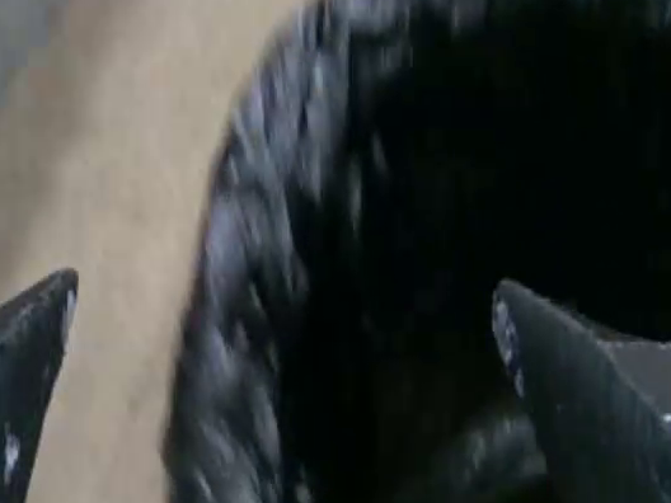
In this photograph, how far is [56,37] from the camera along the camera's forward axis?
0.558 meters

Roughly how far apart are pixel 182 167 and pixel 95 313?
128mm

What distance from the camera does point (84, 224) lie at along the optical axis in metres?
0.495

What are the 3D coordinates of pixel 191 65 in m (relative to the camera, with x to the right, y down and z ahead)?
(-0.139, -0.133, 0.591)

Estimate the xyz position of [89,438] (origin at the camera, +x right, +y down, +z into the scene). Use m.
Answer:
(-0.173, 0.099, 0.412)

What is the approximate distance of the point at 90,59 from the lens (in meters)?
0.582

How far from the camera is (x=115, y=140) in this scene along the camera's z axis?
1.769 feet

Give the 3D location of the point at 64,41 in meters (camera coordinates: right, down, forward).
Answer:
(-0.258, -0.151, 0.570)

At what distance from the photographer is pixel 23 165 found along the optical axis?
0.507 metres

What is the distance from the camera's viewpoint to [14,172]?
50.1 cm

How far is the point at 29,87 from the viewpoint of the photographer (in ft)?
1.745

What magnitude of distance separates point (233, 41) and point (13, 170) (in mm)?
229

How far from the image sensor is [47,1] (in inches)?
20.84

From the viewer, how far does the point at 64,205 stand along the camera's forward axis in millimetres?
500

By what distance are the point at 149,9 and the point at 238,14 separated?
0.091 m
